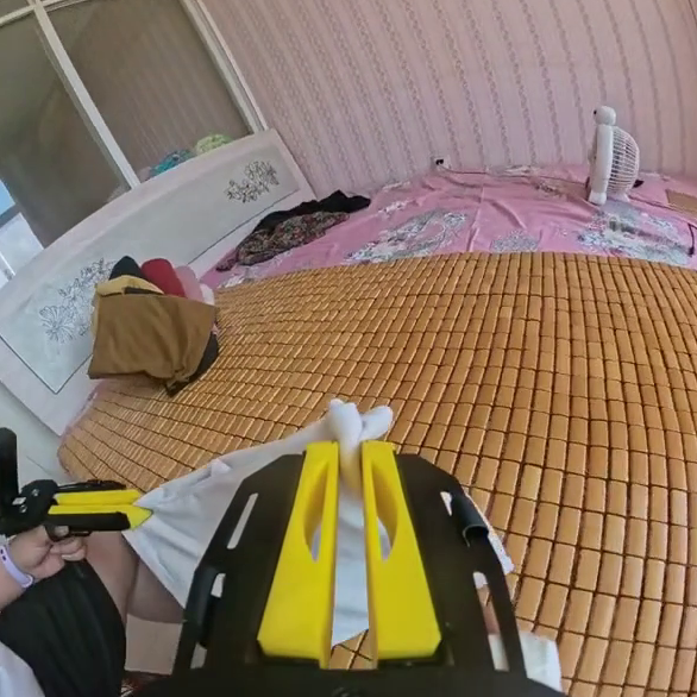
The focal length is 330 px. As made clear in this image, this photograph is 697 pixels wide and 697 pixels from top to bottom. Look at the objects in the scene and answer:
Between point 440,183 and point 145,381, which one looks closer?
point 145,381

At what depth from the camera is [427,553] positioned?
0.214ft

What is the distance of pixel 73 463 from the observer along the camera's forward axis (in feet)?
2.180

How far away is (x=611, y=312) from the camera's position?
427 millimetres

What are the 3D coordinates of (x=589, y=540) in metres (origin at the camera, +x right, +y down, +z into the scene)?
(0.212, 0.149, 0.208)

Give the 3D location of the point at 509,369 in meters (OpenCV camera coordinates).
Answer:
(0.206, 0.018, 0.402)

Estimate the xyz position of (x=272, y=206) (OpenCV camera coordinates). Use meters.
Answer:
(-0.380, -0.753, 1.684)

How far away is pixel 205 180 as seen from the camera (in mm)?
1412

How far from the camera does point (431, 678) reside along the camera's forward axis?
0.034 m

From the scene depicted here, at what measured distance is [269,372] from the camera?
59.1 cm

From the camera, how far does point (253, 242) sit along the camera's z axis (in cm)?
134.8

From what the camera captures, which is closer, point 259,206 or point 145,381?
point 145,381

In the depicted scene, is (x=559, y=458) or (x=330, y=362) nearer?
(x=559, y=458)

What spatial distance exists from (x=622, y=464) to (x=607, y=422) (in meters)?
0.055

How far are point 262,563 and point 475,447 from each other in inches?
12.17

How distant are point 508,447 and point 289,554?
0.309 m

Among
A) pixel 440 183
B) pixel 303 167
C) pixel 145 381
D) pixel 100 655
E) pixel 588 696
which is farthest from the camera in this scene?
pixel 303 167

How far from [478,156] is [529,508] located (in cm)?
165.7

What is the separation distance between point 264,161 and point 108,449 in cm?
160.3

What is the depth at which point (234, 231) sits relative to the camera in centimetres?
151.7

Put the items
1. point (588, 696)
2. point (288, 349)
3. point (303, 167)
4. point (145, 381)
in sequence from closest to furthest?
point (588, 696), point (288, 349), point (145, 381), point (303, 167)

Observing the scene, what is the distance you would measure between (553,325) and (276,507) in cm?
49.1

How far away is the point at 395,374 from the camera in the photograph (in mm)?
475
